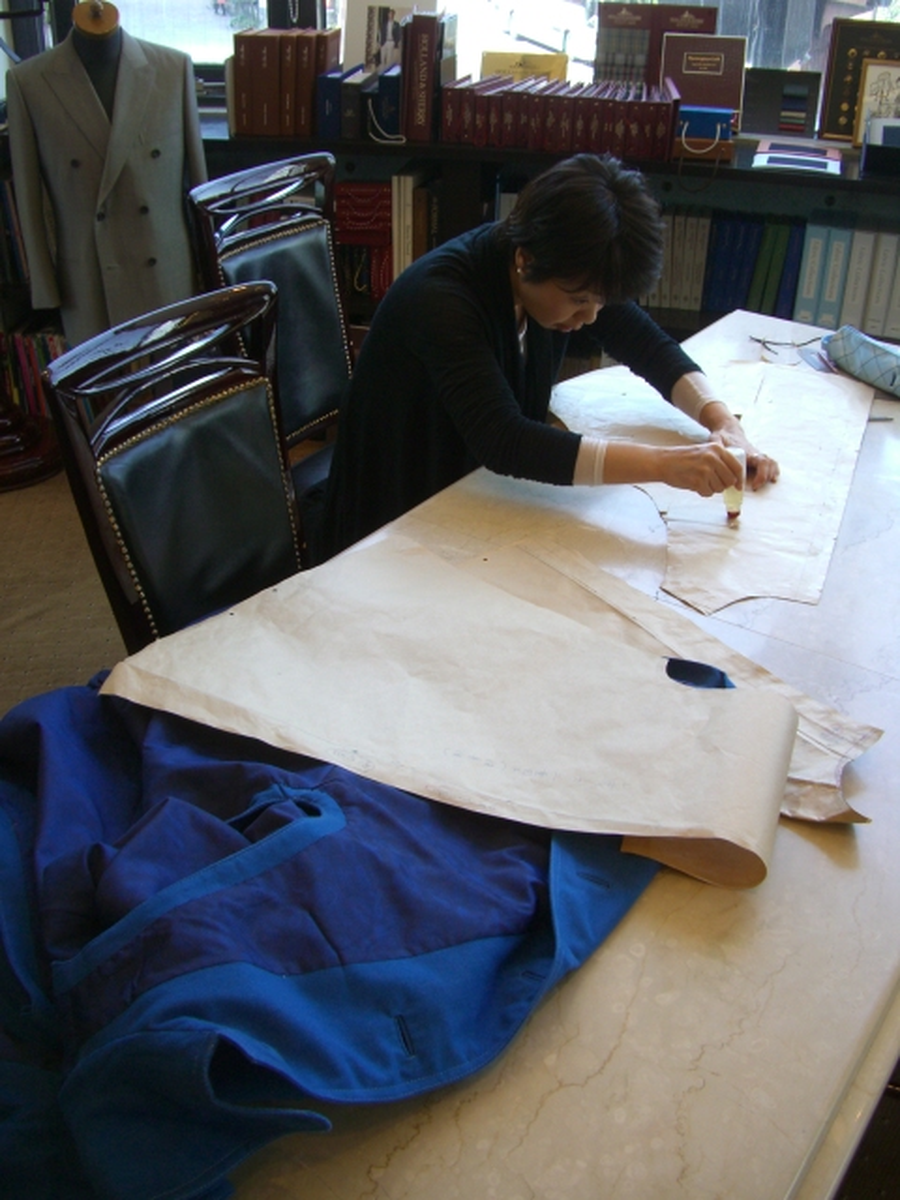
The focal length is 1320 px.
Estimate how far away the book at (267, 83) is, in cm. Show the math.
Edge pixels: (265, 30), (265, 136)
True size ≈ 27.9 cm
Apparent size = 136 - 30 = 106 px
Depth = focal length · true size / apparent size = 1320 · 27.9 / 106 = 347.4 cm
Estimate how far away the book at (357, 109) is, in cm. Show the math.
Edge pixels: (361, 69), (346, 140)
True size ≈ 19.3 cm
Apparent size = √((361 - 346)² + (140 - 69)²) = 73 px
Depth = focal length · true size / apparent size = 1320 · 19.3 / 73 = 349.0 cm
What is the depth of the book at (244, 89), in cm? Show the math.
Edge pixels: (242, 31), (242, 135)
True size ≈ 27.6 cm
Apparent size = 135 - 31 = 104 px
Depth = focal length · true size / apparent size = 1320 · 27.6 / 104 = 350.3 cm
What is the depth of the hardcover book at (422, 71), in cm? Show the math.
Edge pixels: (421, 14), (421, 144)
True size ≈ 34.0 cm
Apparent size = 144 - 14 = 130 px
Depth = focal length · true size / apparent size = 1320 · 34.0 / 130 = 345.2 cm
